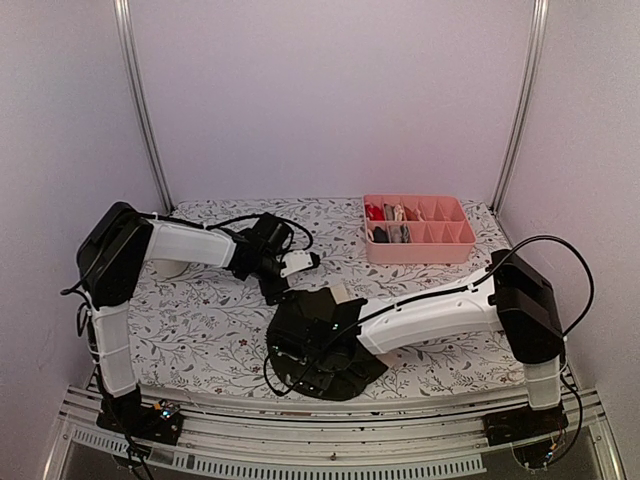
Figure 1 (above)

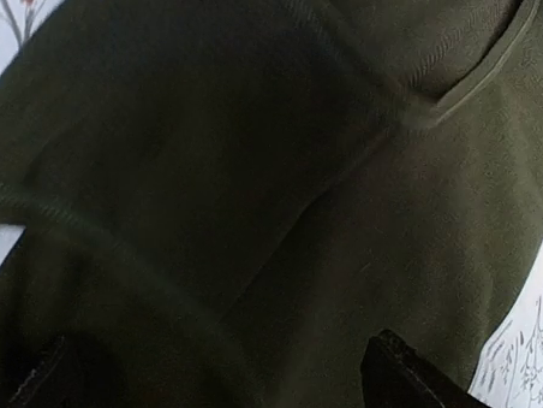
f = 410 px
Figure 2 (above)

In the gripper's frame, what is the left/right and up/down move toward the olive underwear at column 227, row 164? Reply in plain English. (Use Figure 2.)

You point straight at the olive underwear at column 227, row 164 after moving 0.1cm right and 4.0cm up.

